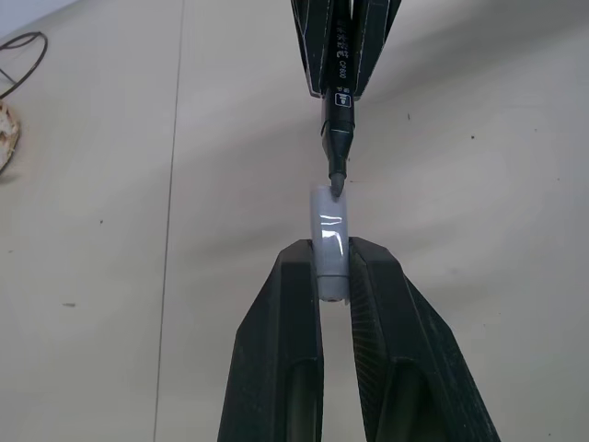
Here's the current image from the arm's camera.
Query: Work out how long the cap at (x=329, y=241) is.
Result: 3 cm
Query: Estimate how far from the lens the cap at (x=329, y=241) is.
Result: 9 cm
